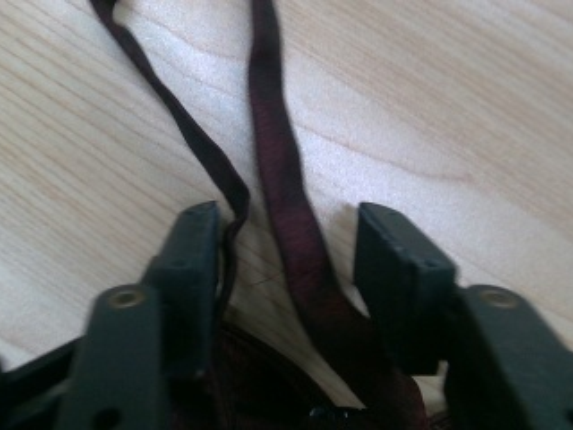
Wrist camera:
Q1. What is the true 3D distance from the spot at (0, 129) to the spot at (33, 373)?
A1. approximately 7.6 cm

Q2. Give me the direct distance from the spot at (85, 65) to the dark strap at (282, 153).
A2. approximately 6.0 cm

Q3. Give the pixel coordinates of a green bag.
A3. green bag not visible

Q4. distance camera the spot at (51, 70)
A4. approximately 10.3 cm

